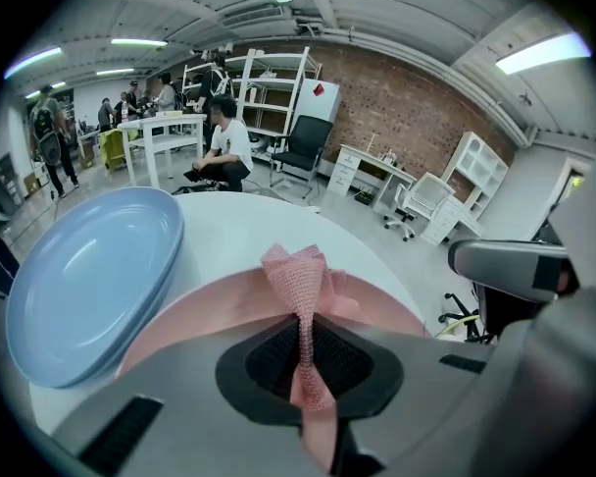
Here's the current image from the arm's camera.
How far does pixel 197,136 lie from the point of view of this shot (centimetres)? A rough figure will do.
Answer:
Pixel 197,136 sits about 105 centimetres away.
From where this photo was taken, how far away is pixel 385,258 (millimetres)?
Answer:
Depth: 1351 millimetres.
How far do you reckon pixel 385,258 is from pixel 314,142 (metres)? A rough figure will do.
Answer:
My estimate is 1.59 metres.
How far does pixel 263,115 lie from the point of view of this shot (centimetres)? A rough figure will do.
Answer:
238 centimetres.
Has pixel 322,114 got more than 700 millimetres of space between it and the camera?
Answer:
yep
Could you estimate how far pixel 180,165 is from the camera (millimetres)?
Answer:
Pixel 180,165 sits about 1831 millimetres away.
